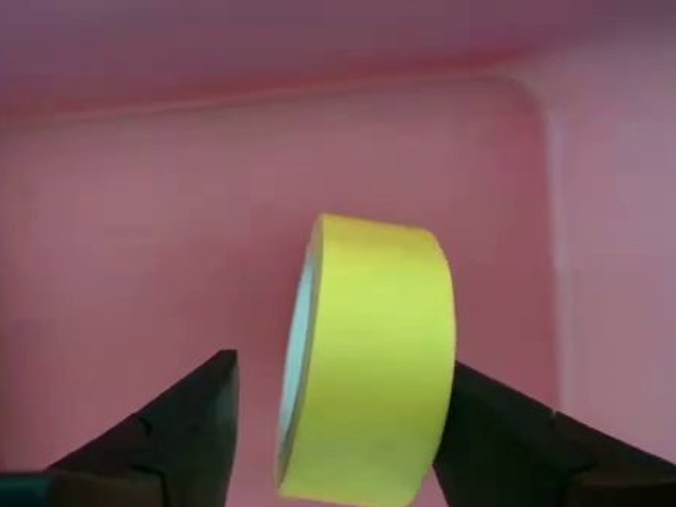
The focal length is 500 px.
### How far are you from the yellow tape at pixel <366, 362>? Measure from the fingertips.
29 millimeters.

